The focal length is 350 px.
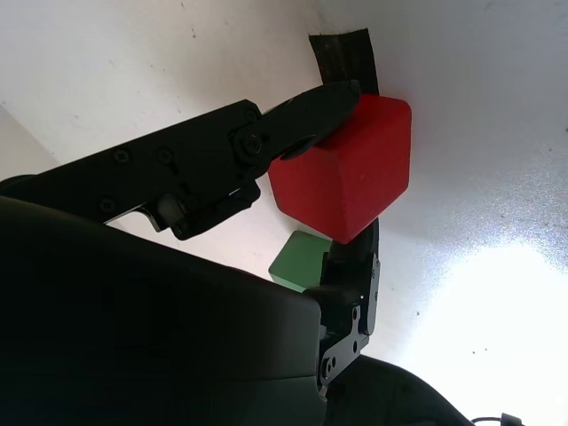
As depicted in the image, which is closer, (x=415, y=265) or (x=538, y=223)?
(x=538, y=223)

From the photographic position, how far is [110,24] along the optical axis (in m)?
0.225

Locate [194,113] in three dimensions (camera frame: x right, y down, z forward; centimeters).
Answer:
(-7.0, -7.2, 25.1)

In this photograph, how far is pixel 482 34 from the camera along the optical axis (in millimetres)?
123

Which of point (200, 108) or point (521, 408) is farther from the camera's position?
point (521, 408)

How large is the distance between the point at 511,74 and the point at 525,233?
3.48 inches

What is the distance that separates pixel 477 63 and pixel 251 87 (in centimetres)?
12.0

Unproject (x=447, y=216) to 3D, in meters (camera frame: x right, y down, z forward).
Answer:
(0.089, 0.002, 0.199)

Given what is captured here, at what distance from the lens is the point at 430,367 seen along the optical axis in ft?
1.254

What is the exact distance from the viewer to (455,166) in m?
0.170

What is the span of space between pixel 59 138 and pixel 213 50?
1.099ft

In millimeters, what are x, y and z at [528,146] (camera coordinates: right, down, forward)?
(99, -28, 144)

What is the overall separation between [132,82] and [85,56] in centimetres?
4.6

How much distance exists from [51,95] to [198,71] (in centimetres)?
22.9

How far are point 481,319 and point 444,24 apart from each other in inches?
8.46

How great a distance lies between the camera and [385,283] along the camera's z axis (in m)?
0.296

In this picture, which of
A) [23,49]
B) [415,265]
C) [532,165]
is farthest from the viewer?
[23,49]

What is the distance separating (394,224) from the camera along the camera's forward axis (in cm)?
22.9

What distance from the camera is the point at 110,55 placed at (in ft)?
0.822

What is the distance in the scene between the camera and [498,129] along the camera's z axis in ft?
0.476

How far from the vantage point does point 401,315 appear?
0.325m

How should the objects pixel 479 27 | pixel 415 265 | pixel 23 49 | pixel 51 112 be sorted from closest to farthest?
pixel 479 27
pixel 415 265
pixel 23 49
pixel 51 112

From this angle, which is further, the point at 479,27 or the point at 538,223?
the point at 538,223
